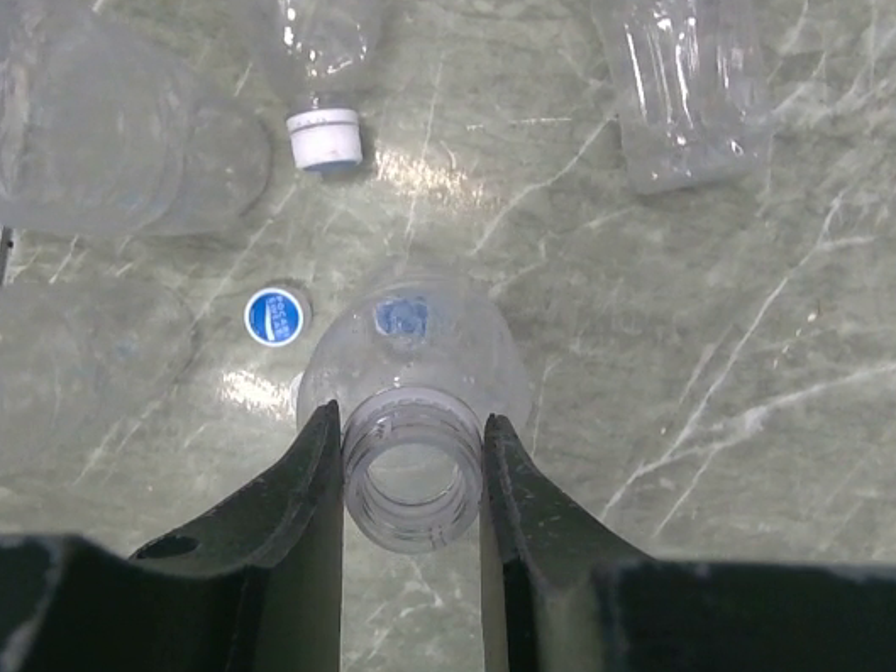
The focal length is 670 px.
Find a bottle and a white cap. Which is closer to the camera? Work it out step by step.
Bottle: at (56, 124), depth ~ 16.6 cm
White cap: at (324, 136), depth ~ 28.3 cm
Comparison: 16.6 < 28.3
Closer to the camera: bottle
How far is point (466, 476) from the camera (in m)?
0.14
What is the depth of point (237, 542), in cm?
7.7
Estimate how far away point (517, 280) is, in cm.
33.5
